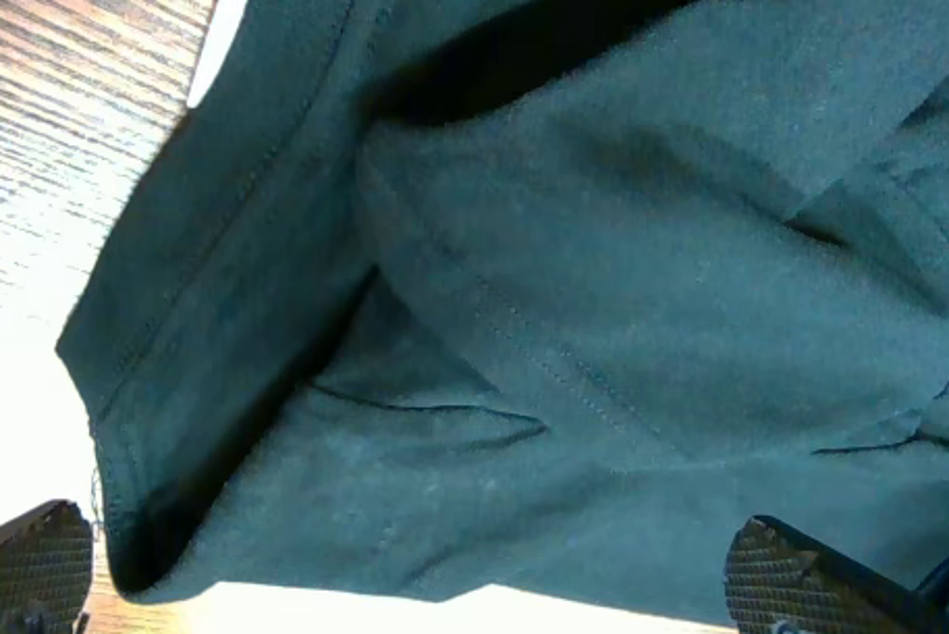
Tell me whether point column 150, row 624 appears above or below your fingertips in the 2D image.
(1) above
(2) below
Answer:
(2) below
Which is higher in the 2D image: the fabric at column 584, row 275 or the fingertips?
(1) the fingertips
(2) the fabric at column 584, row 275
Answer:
(2) the fabric at column 584, row 275
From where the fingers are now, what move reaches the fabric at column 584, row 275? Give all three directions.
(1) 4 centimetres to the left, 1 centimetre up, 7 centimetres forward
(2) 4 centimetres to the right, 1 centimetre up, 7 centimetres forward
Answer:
(2) 4 centimetres to the right, 1 centimetre up, 7 centimetres forward
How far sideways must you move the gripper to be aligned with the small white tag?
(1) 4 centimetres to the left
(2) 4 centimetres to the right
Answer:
(1) 4 centimetres to the left
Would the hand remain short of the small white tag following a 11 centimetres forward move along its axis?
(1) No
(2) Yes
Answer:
(1) No
